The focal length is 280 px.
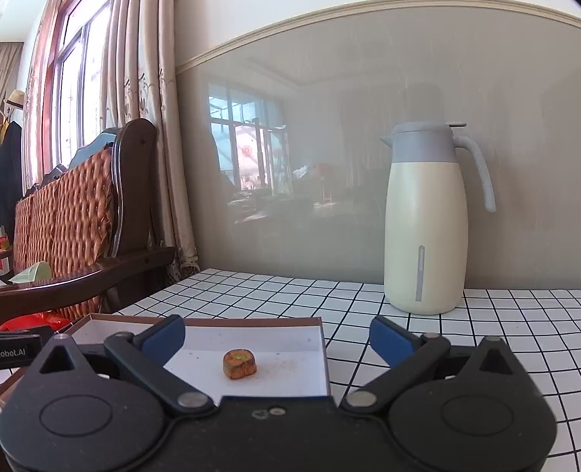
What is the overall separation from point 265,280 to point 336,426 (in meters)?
0.526

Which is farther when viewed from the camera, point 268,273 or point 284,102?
point 268,273

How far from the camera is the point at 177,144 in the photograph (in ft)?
2.122

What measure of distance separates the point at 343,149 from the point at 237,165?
0.243m

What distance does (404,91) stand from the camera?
43.7 centimetres

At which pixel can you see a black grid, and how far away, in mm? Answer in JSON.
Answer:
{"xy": [477, 327], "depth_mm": 307}

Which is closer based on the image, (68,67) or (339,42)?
(339,42)

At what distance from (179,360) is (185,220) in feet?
1.457

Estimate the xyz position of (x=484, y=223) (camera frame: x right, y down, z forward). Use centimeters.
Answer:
(33.8, -2.5, 41.6)

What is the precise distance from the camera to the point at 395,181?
372 mm

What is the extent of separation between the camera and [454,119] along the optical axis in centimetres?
40.8

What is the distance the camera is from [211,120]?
24.77 inches

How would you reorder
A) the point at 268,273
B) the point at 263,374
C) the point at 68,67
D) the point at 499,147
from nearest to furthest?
the point at 263,374
the point at 499,147
the point at 268,273
the point at 68,67

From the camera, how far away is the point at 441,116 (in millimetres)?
417

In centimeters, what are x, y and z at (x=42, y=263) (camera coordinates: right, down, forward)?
(-83.5, 8.1, 69.3)

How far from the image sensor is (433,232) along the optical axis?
1.118 feet

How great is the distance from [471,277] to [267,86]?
551 millimetres

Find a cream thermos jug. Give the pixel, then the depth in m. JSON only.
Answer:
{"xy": [427, 224], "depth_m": 0.343}

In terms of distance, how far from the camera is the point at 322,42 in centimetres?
47.7
